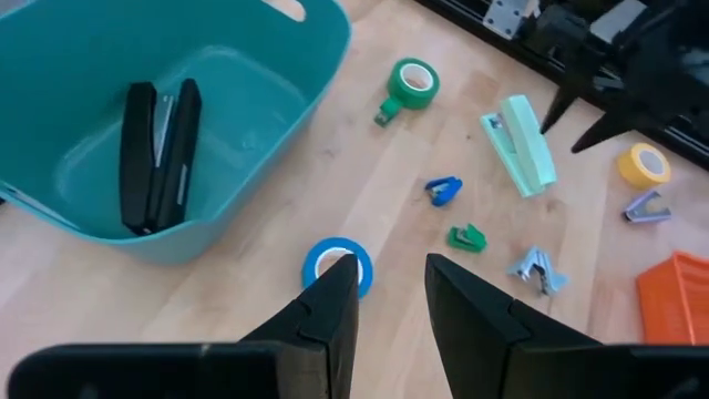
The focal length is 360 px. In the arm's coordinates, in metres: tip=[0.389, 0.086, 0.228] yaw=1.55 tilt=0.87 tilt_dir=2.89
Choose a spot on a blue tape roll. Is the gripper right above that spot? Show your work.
Blue tape roll: pixel (336, 244)
Spot straight below the gripper: (300, 348)
Error right in the picture ≈ 0.023 m
Error up in the picture ≈ 0.086 m
Picture right, in the arm's axes = (cos(yaw), sin(yaw)) = (cos(1.55), sin(1.55)) = (0.021, 1.000)
Picture up, in the arm's axes = (-sin(yaw), cos(yaw)) = (-1.000, 0.021)
Move = error right * picture right + error up * picture up = 0.023 * (0.021, 1.000) + 0.086 * (-1.000, 0.021) = (-0.086, 0.025) m
Target = tip + move = (0.389, 0.086) + (-0.086, 0.025) = (0.303, 0.111) m
Length of the move = sqrt((-0.086)^2 + 0.025^2) = 0.090 m
Lined up (within 0.02 m)? 0.090 >= 0.02, so no
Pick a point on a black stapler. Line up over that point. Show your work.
Black stapler: pixel (161, 122)
Spot straight below the gripper: (300, 348)
Error right in the picture ≈ -0.147 m
Error up in the picture ≈ 0.188 m
Picture right, in the arm's axes = (cos(yaw), sin(yaw)) = (cos(1.55), sin(1.55)) = (0.021, 1.000)
Picture up, in the arm's axes = (-sin(yaw), cos(yaw)) = (-1.000, 0.021)
Move = error right * picture right + error up * picture up = -0.147 * (0.021, 1.000) + 0.188 * (-1.000, 0.021) = (-0.191, -0.143) m
Target = tip + move = (0.389, 0.086) + (-0.191, -0.143) = (0.198, -0.057) m
Length of the move = sqrt((-0.191)^2 + (-0.143)^2) = 0.239 m
Lined up already (within 0.02 m)? 0.239 >= 0.02, so no
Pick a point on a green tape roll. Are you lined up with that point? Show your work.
Green tape roll: pixel (414, 83)
Spot straight below the gripper: (300, 348)
Error right in the picture ≈ 0.116 m
Error up in the picture ≈ 0.306 m
Picture right, in the arm's axes = (cos(yaw), sin(yaw)) = (cos(1.55), sin(1.55)) = (0.021, 1.000)
Picture up, in the arm's axes = (-sin(yaw), cos(yaw)) = (-1.000, 0.021)
Move = error right * picture right + error up * picture up = 0.116 * (0.021, 1.000) + 0.306 * (-1.000, 0.021) = (-0.304, 0.122) m
Target = tip + move = (0.389, 0.086) + (-0.304, 0.122) = (0.085, 0.208) m
Length of the move = sqrt((-0.304)^2 + 0.122^2) = 0.328 m
Lined up (within 0.02 m)? 0.328 >= 0.02, so no
